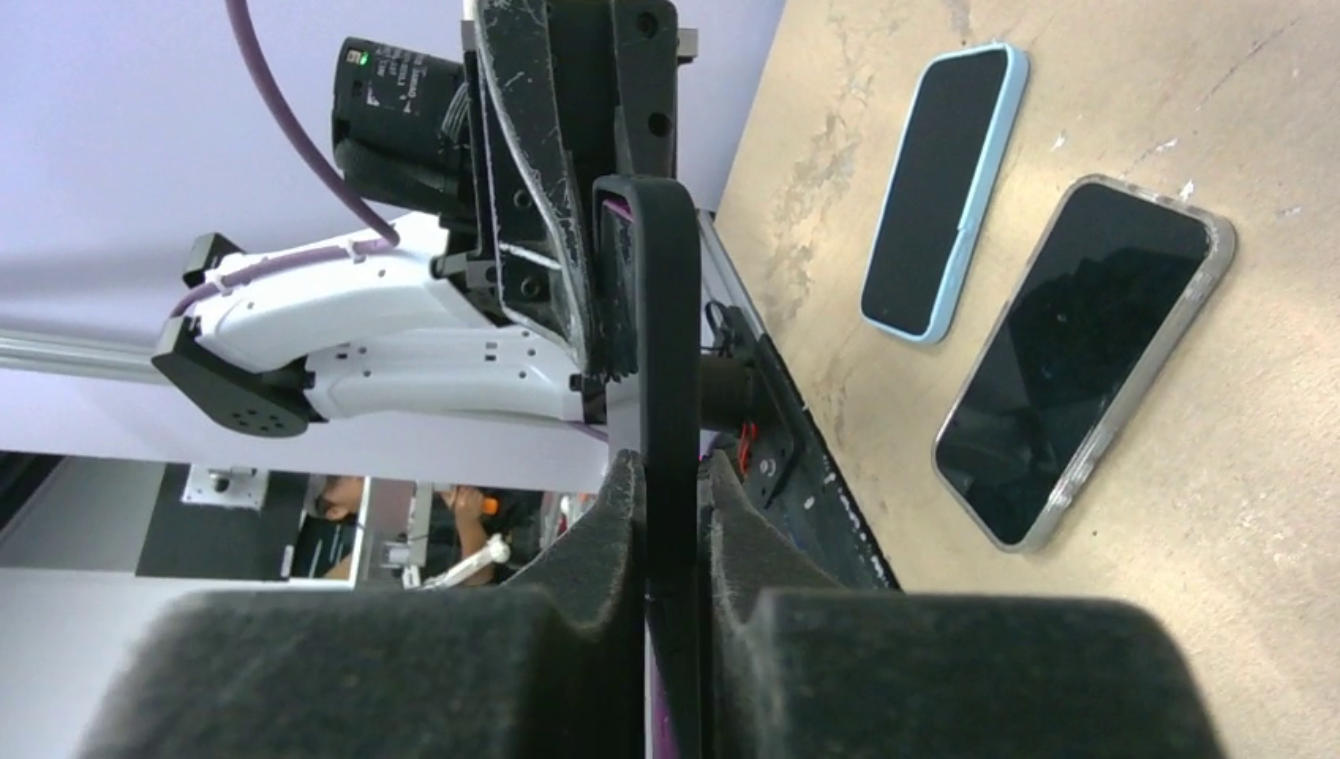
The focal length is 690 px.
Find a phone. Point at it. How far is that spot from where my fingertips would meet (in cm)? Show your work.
Where the fingertips would meet: at (675, 461), depth ≈ 15.0 cm
Phone: at (969, 87), depth ≈ 34.6 cm
Forward = object depth - fingertip depth = 34.6 - 15.0 = 19.6 cm
Right of the fingertips ≈ 14.7 cm
Down from the fingertips ≈ -16.9 cm
Straight-line distance = √(forward² + right² + down²) = √(19.6² + 14.7² + (-16.9)²) = 29.8 cm
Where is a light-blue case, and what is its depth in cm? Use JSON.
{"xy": [1016, 59], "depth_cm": 32.2}
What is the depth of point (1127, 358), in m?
0.25
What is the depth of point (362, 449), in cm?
106.7
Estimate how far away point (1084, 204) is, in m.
0.28
